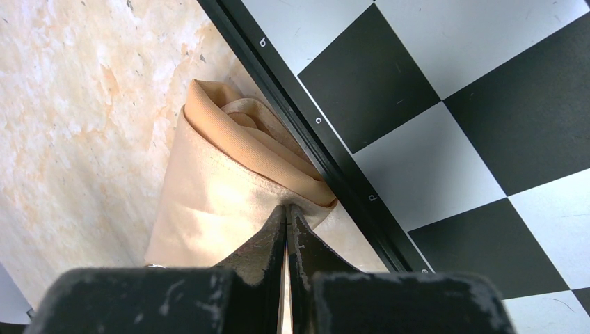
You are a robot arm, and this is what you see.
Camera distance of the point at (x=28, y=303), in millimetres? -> Approximately 636 millimetres.
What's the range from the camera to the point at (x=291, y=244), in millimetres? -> It's about 95 millimetres away.
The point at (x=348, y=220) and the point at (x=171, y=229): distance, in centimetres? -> Somewhere around 11.4 centimetres.
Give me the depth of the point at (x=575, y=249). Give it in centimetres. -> The point at (x=575, y=249) sits about 8.7 centimetres away.
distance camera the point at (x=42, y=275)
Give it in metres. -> Somewhere near 0.491 metres.
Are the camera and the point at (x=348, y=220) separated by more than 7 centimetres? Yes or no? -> Yes.
